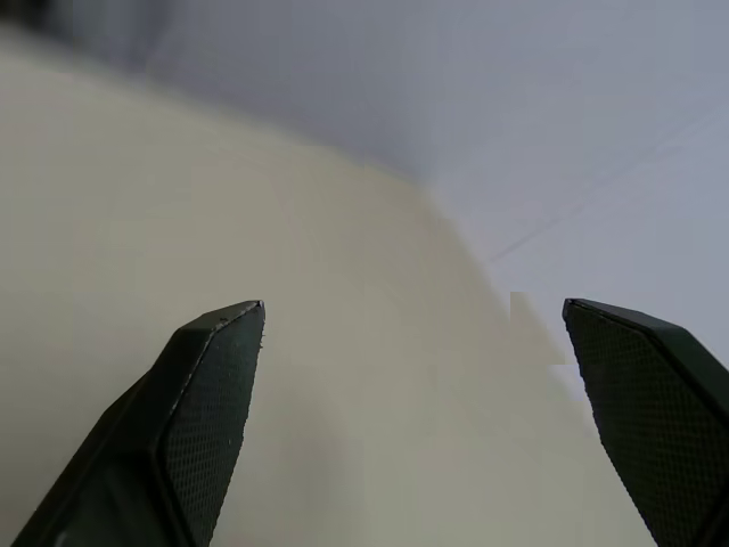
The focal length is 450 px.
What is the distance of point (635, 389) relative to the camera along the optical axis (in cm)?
7.5

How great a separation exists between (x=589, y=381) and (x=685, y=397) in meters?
0.030

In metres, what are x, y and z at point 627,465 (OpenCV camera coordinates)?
(0.046, 0.034, 0.079)

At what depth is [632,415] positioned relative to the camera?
0.251ft

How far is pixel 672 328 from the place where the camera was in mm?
73

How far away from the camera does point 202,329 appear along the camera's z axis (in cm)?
7.4

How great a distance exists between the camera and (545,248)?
2.151 ft

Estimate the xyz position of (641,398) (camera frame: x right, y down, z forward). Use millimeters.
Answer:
(46, 20, 74)

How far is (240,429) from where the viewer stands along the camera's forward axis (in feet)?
0.289

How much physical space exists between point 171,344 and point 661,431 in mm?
77

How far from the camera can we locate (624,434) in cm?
7.9

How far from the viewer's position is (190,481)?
0.064 m

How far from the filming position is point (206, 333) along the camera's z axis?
0.073m

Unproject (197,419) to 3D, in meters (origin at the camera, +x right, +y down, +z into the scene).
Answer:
(-0.025, 0.021, 0.066)

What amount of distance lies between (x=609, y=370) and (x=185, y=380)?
75 mm
